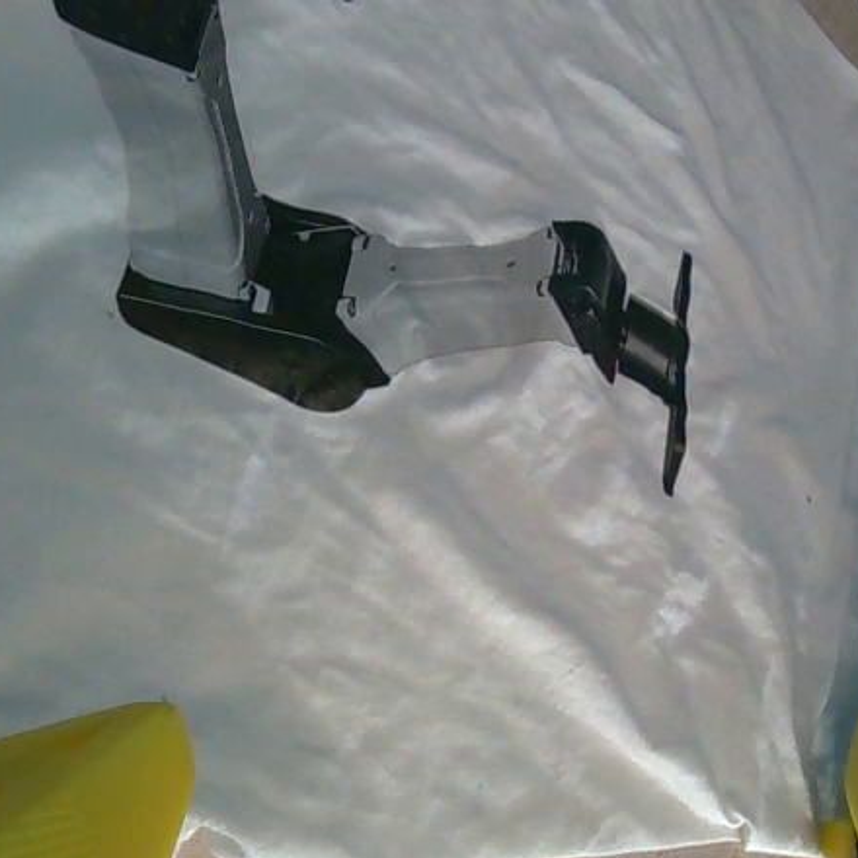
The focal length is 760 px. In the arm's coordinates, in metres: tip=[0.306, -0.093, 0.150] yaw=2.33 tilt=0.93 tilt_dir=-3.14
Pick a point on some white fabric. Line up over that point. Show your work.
White fabric: at (443, 638)
Going straight down, the gripper lands at: (156, 659)
Offset right in the image ≈ 0.090 m
Offset up in the image ≈ 0.002 m
Image right, in the arm's axes = (cos(yaw), sin(yaw)) = (cos(2.33), sin(2.33)) = (-0.688, 0.725)
Image up, in the arm's axes = (-sin(yaw), cos(yaw)) = (-0.725, -0.688)
Move = offset right × image right + offset up × image up = 0.090 × (-0.688, 0.725) + 0.002 × (-0.725, -0.688) = (-0.063, 0.064) m
Goal = tip + move = (0.306, -0.093) + (-0.063, 0.064) = (0.243, -0.029) m
Distance to move = √((-0.063)² + 0.064²) = 0.090 m
Lined up before the move (within 0.02 m)? 0.090 ≥ 0.02, so no
